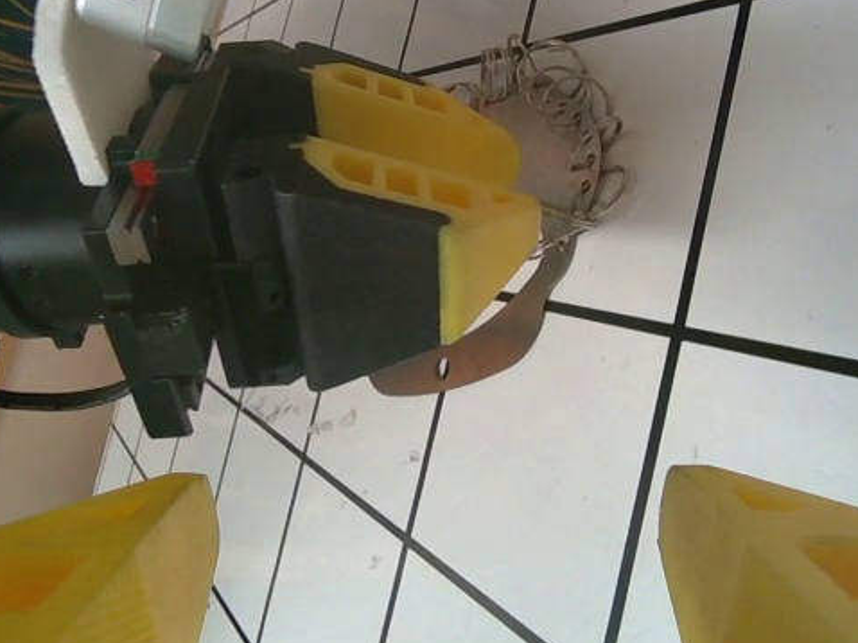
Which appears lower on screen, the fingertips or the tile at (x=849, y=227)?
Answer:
the fingertips
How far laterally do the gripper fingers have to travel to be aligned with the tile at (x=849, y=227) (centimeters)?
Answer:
right by 9.9
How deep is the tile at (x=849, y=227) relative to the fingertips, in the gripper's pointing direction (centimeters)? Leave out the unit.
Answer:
8.3
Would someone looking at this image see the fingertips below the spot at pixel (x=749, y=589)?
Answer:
no
